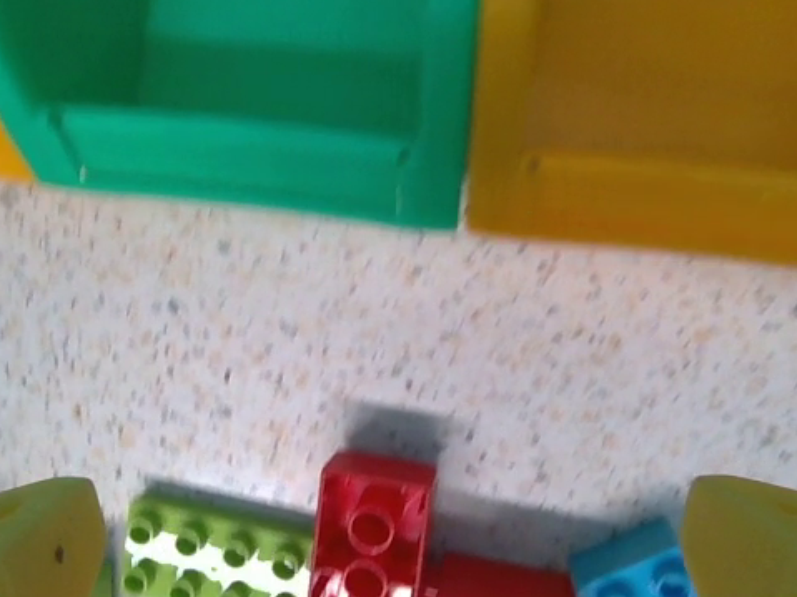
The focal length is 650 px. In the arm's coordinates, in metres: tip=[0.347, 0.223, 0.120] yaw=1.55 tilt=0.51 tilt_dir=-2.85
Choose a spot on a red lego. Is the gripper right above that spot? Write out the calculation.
Red lego: at (373, 552)
Spot straight below the gripper: (447, 387)
Error right in the picture ≈ -0.019 m
Error up in the picture ≈ -0.043 m
Picture right, in the arm's axes = (cos(yaw), sin(yaw)) = (cos(1.55), sin(1.55)) = (0.021, 1.000)
Picture up, in the arm's axes = (-sin(yaw), cos(yaw)) = (-1.000, 0.021)
Move = error right · picture right + error up · picture up = -0.019 · (0.021, 1.000) + (-0.043) · (-1.000, 0.021) = (0.043, -0.020) m
Goal = tip + move = (0.347, 0.223) + (0.043, -0.020) = (0.390, 0.203) m
Distance to move = √(0.043² + (-0.020)²) = 0.047 m
Lined up (within 0.02 m)? 0.047 ≥ 0.02, so no
